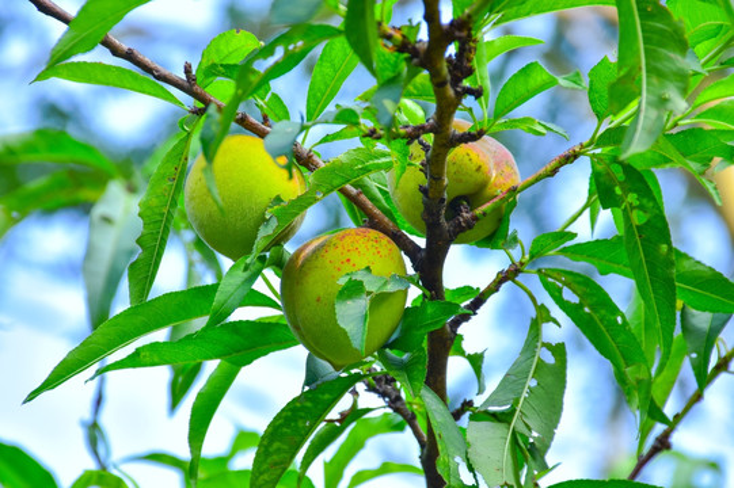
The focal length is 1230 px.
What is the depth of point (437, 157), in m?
0.506
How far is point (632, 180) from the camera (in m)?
0.535
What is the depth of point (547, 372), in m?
0.600
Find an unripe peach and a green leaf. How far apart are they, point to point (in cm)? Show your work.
Unripe peach: at (463, 183), depth ≈ 58.5 cm
Green leaf: at (130, 331), depth ≈ 56.6 cm
Offset across the image ≈ 16.9 cm
Depth offset = 58.5 - 56.6 = 1.9 cm
Straight-line distance = √(offset across the image² + depth offset²) = √(16.9² + 1.9²) = 17.0 cm
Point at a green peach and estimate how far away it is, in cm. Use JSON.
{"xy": [324, 286], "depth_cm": 54.0}
